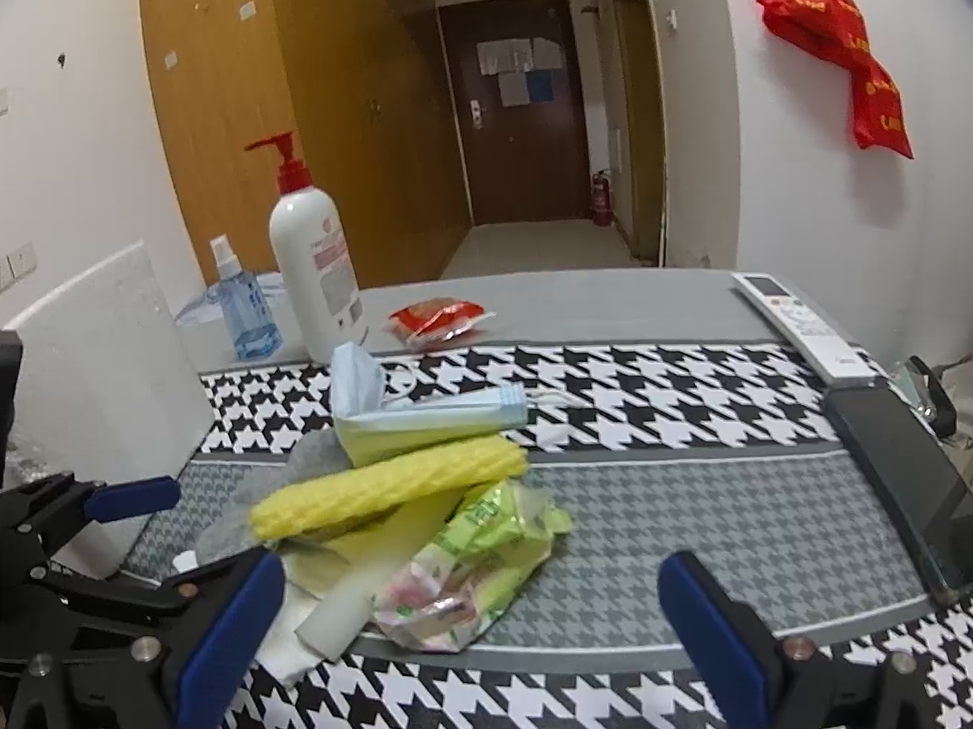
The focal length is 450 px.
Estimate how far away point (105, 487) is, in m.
0.167
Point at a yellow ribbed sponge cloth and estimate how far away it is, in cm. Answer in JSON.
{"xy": [346, 495], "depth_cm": 17.2}
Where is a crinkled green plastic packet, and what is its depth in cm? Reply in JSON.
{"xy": [468, 574], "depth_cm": 16.1}
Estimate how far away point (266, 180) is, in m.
1.205
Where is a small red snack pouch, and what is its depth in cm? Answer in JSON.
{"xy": [431, 321], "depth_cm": 34.5}
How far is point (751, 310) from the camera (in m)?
0.343
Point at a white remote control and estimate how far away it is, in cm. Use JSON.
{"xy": [835, 361], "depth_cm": 24.0}
